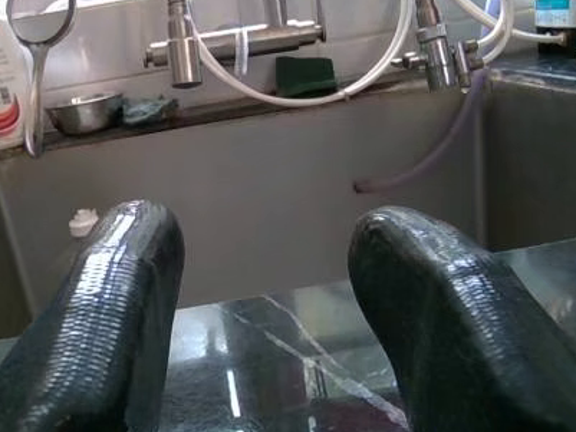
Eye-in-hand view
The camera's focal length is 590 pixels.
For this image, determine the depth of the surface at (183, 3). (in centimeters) 40.6
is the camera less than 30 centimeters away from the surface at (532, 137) No.
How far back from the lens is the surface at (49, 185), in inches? 22.3
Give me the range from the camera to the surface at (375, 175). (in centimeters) 61.6
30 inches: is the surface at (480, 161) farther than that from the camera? No.
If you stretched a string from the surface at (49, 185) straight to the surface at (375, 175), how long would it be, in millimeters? 336
